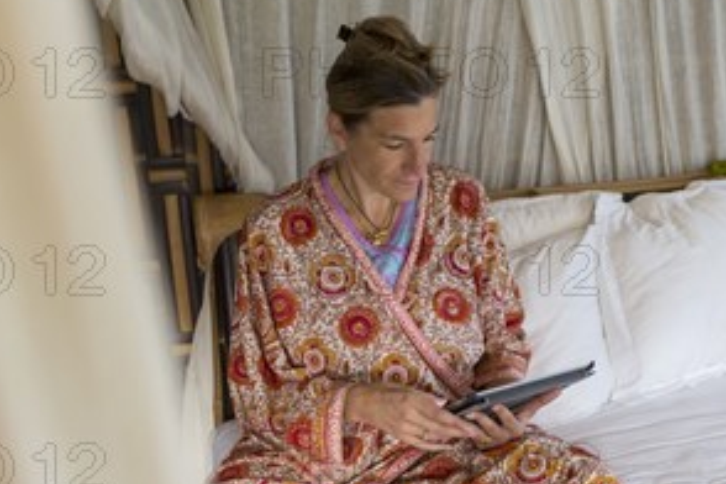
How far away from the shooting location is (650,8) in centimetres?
263

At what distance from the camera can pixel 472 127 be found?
2.70m

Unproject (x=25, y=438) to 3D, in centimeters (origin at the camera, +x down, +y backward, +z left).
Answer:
(5, -27, 8)

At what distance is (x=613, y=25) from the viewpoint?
2613mm

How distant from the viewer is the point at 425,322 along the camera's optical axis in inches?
77.3

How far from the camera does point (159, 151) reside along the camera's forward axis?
265 centimetres

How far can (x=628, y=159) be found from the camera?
8.95 feet

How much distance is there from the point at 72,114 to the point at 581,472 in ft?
5.35

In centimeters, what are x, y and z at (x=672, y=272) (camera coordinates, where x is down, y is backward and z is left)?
(7, -241, -70)

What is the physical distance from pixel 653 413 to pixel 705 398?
0.14m

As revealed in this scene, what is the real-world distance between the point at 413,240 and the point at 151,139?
90 cm

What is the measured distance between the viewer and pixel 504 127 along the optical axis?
2.71m

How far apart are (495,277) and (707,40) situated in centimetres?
104

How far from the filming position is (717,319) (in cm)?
240

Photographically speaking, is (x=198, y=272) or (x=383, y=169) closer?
(x=383, y=169)

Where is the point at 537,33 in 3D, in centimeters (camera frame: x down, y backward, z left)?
(-49, -260, -42)

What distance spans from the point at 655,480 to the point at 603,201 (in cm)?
79

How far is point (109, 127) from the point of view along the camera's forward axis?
0.92 ft

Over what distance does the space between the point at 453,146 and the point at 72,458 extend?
8.07ft

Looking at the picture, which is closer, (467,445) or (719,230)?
(467,445)

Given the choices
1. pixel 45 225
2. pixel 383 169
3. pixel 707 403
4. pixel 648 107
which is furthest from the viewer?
pixel 648 107

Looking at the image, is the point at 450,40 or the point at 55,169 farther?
the point at 450,40

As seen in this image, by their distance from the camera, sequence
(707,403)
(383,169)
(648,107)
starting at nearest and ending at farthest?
(383,169)
(707,403)
(648,107)
